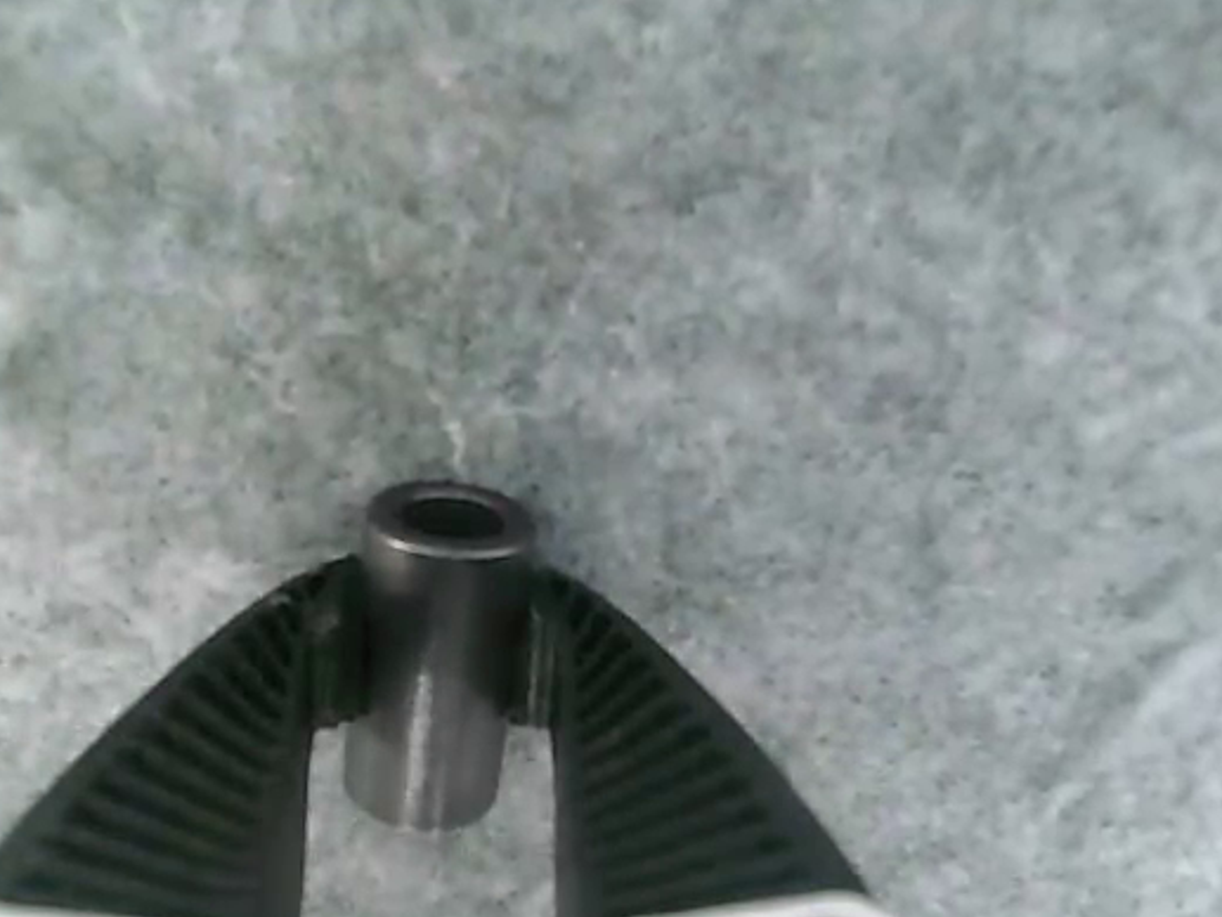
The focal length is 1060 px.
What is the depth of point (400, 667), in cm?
11.2
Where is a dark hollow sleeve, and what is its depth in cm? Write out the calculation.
Position in the image: (438, 693)
Edges: (433, 831), (460, 483)
Apparent size = √((460 − 433)² + (831 − 483)²) = 349 px
Actual size ≈ 3.9 cm
Depth = focal length × actual size / apparent size = 1060 × 3.9 / 349 = 11.8 cm
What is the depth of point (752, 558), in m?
0.124
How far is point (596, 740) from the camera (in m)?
0.097
